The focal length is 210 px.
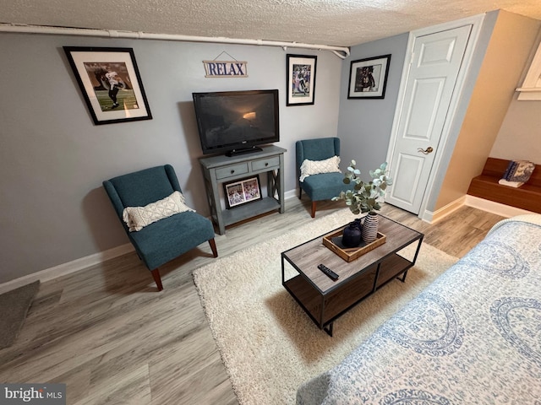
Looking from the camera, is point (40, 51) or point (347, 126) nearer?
point (40, 51)

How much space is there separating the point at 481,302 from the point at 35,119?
3.10 m

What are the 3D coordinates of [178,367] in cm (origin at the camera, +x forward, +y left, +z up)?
(132, 57, -103)

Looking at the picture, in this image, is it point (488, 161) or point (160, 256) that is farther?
point (488, 161)

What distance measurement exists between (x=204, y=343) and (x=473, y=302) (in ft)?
5.02

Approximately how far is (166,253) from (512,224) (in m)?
2.50

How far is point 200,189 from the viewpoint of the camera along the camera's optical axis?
260cm

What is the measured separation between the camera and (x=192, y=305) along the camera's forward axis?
1715 mm

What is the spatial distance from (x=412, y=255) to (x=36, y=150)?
344 centimetres

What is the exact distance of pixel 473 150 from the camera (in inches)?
96.9

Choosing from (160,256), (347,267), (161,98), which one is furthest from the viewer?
(161,98)

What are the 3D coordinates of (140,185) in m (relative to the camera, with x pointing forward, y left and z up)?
(2.04, 1.25, 0.17)

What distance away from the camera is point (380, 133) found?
2.82 meters

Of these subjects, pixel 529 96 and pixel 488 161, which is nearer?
pixel 529 96

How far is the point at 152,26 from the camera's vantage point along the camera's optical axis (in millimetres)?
1696

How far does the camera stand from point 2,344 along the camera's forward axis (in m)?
1.50

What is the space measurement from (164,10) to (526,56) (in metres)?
3.47

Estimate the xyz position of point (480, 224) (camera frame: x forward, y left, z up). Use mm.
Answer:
(2486, -2468, -253)

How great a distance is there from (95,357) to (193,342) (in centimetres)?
64

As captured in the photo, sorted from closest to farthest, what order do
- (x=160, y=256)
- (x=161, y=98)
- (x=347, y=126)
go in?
(x=160, y=256) → (x=161, y=98) → (x=347, y=126)

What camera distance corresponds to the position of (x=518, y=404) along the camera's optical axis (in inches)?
24.5

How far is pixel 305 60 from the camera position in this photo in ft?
8.91

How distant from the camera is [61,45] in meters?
1.64
